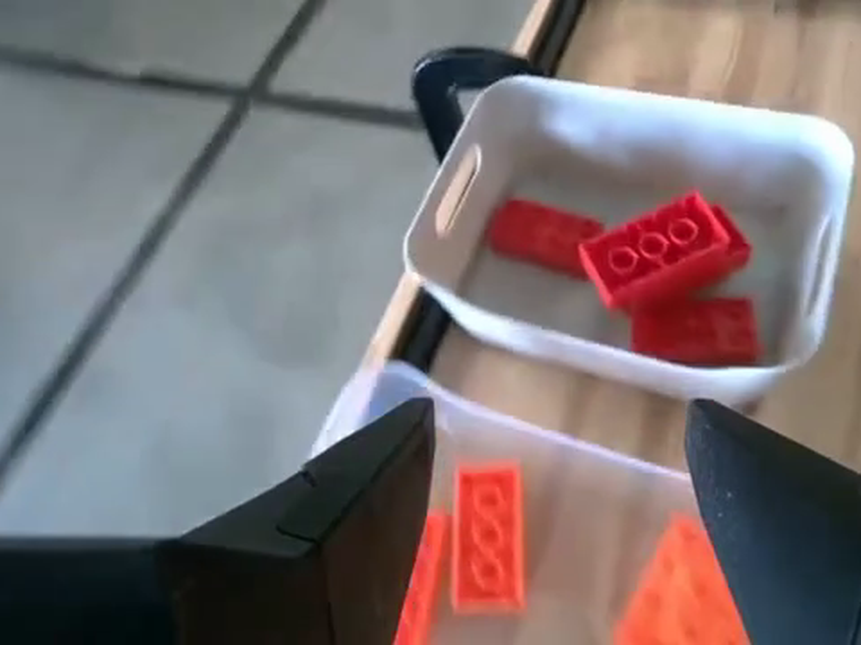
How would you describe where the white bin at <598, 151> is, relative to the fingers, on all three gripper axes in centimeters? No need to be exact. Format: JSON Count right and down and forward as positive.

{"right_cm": 4, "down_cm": -4, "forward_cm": 28}

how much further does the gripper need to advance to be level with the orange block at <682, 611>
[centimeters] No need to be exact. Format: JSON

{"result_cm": 9}

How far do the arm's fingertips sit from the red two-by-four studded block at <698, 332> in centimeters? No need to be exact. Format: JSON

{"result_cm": 21}

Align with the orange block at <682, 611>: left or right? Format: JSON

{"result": "right"}

